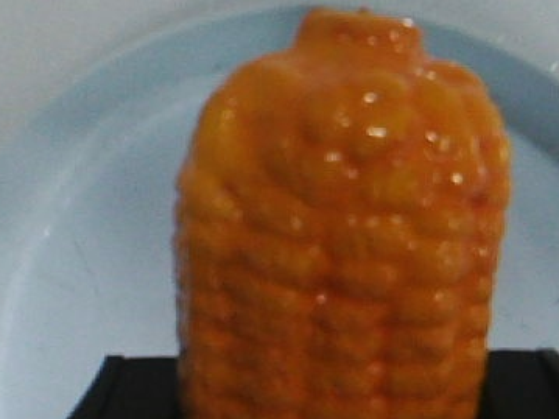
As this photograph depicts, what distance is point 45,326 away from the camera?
18.9 cm

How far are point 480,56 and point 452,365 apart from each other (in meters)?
0.093

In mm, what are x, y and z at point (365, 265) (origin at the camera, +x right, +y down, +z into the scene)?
(10, 6, 87)

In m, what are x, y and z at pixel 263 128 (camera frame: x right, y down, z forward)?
(-0.002, -0.009, 0.088)

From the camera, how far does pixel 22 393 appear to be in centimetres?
19.0

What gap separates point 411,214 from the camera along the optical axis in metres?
0.087

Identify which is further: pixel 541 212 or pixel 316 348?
pixel 541 212

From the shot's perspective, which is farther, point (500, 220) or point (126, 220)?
point (126, 220)

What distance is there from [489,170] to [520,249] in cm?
9.6

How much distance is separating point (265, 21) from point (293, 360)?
0.327 ft

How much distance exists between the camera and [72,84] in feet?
0.568

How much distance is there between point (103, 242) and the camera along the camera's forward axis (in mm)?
188

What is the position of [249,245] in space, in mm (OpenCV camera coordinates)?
(-3, 4, 89)

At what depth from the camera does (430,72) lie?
9.3 centimetres

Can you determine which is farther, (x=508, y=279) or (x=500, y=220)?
(x=508, y=279)

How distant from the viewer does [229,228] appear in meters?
0.089

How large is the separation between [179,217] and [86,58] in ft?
0.356

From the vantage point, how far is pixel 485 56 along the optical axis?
16.6 cm

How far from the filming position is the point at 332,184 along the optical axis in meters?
0.086

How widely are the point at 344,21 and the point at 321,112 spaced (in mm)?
16

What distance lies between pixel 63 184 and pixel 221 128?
0.106 metres
